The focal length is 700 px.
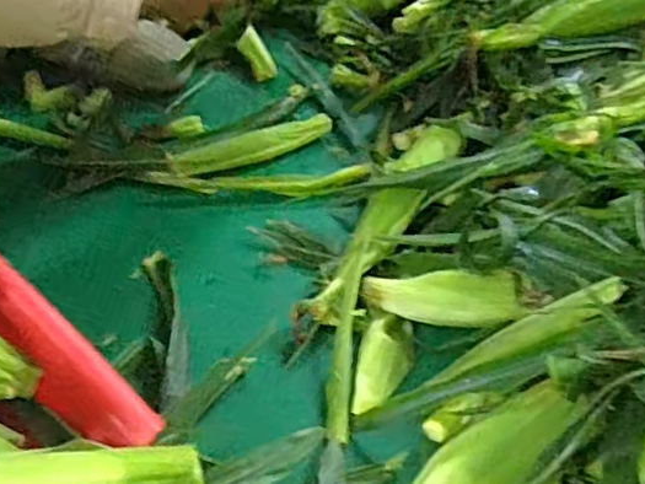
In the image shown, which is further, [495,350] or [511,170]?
[511,170]

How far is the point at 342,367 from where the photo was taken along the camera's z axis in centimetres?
60.2

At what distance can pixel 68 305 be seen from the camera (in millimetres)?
681

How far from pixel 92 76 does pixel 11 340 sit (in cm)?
45.5

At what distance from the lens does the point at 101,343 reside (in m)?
0.64

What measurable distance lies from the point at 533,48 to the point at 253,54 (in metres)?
0.34

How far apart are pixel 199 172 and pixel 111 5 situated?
0.810ft

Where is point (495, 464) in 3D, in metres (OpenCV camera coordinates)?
(0.124, 0.159, 0.501)

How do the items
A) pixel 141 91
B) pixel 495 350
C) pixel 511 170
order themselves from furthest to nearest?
pixel 141 91 > pixel 511 170 > pixel 495 350

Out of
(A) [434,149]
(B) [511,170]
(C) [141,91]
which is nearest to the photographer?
(B) [511,170]

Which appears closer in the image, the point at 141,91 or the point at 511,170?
the point at 511,170

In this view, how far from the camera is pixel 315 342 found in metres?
0.64

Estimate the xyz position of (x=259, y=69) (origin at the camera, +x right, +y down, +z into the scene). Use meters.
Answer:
(-0.080, -0.219, 0.892)

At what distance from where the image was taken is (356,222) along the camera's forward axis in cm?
73.8

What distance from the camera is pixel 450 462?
0.51 m

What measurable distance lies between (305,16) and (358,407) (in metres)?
0.57

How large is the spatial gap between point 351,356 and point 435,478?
13.9 centimetres

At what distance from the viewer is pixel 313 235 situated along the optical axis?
73.2 centimetres

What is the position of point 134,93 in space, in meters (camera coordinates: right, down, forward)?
(-0.227, -0.179, 0.847)

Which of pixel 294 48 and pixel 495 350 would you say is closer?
pixel 495 350

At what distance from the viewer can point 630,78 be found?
26.98 inches

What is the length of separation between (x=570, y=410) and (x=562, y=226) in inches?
6.12

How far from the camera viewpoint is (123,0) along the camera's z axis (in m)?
0.56
